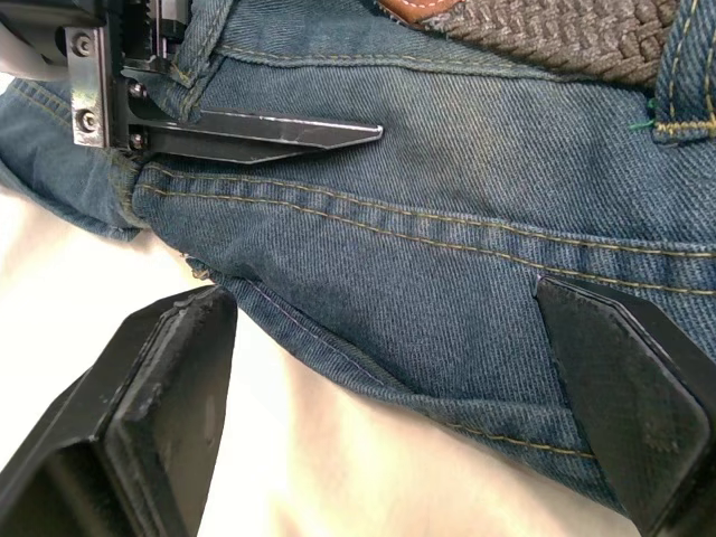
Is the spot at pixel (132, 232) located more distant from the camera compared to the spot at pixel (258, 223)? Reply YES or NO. YES
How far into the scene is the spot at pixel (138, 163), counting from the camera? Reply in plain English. 6 inches.
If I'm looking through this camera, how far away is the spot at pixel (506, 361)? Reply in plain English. It's 4 inches away.
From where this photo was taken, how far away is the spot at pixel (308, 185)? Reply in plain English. That's 5 inches.
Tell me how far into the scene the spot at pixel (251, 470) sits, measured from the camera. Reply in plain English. Around 5 inches.
